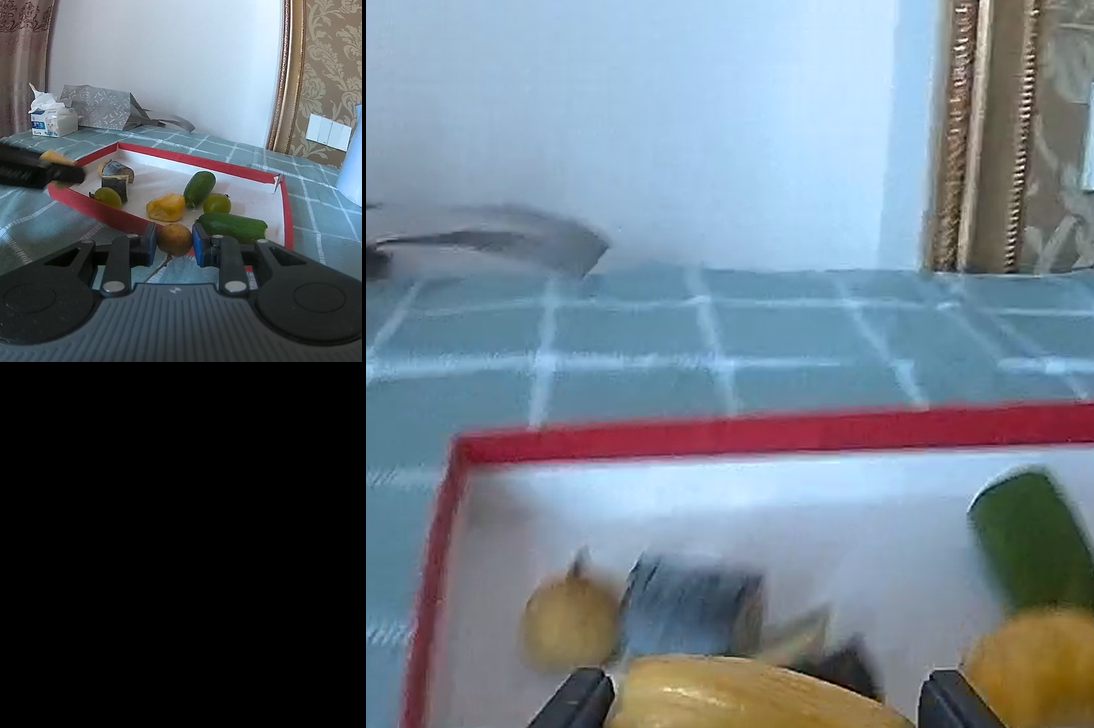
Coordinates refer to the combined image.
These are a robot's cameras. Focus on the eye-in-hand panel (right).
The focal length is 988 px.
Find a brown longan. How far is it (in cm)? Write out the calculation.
Pixel: (570, 621)
Opposite edges: (521, 618), (618, 618)
Size in pixels = 618 - 521 = 97 px
Actual size ≈ 2.7 cm
Distance from the camera = focal length × actual size / size in pixels = 988 × 2.7 / 97 = 27.5 cm
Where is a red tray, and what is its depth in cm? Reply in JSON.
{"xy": [645, 442], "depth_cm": 35.0}
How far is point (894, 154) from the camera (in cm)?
78.1
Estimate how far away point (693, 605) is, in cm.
25.0
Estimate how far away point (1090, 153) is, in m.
0.735
